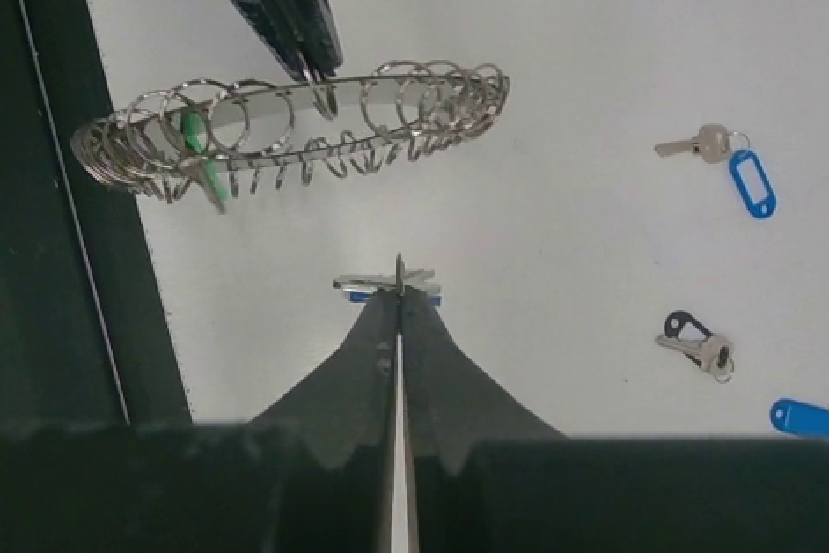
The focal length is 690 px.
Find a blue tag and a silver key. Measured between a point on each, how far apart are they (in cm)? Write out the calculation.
Blue tag: pixel (745, 166), depth ≈ 45.0 cm
Silver key: pixel (710, 143), depth ≈ 44.7 cm
Offset in the image plane ≈ 2.9 cm
Depth offset = 45.0 - 44.7 = 0.3 cm
Total distance = √(offset in the image plane² + depth offset²) = √(2.9² + 0.3²) = 2.9 cm
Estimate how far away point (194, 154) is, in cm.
19.5
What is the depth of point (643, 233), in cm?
43.8
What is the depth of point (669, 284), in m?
0.439
